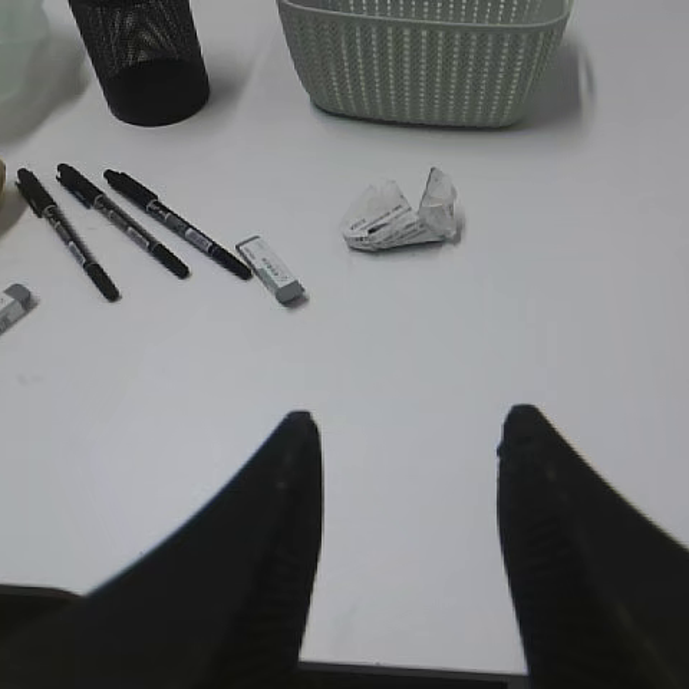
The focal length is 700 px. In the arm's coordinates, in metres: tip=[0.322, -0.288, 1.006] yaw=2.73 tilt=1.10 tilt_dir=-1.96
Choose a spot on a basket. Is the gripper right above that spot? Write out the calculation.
Basket: pixel (419, 59)
Spot straight below the gripper: below the image
Gap right in the image ≈ 0.005 m
Gap up in the image ≈ 0.361 m
Image right, in the arm's axes = (cos(yaw), sin(yaw)) = (cos(2.73), sin(2.73)) = (-0.916, 0.400)
Image up, in the arm's axes = (-sin(yaw), cos(yaw)) = (-0.400, -0.916)
Move = gap right × image right + gap up × image up = 0.005 × (-0.916, 0.400) + 0.361 × (-0.400, -0.916) = (-0.149, -0.329) m
New position = tip + move = (0.322, -0.288) + (-0.149, -0.329) = (0.173, -0.617) m
Distance to move = √((-0.149)² + (-0.329)²) = 0.361 m
Lined up (within 0.02 m)? 0.361 ≥ 0.02, so no
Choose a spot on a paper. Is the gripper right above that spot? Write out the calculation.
Paper: pixel (401, 214)
Spot straight below the gripper: below the image
Gap right in the image ≈ -0.009 m
Gap up in the image ≈ 0.262 m
Image right, in the arm's axes = (cos(yaw), sin(yaw)) = (cos(2.73), sin(2.73)) = (-0.916, 0.400)
Image up, in the arm's axes = (-sin(yaw), cos(yaw)) = (-0.400, -0.916)
Move = gap right × image right + gap up × image up = -0.009 × (-0.916, 0.400) + 0.262 × (-0.400, -0.916) = (-0.097, -0.244) m
New position = tip + move = (0.322, -0.288) + (-0.097, -0.244) = (0.225, -0.532) m
Distance to move = √((-0.097)² + (-0.244)²) = 0.263 m
Lined up (within 0.02 m)? 0.263 ≥ 0.02, so no
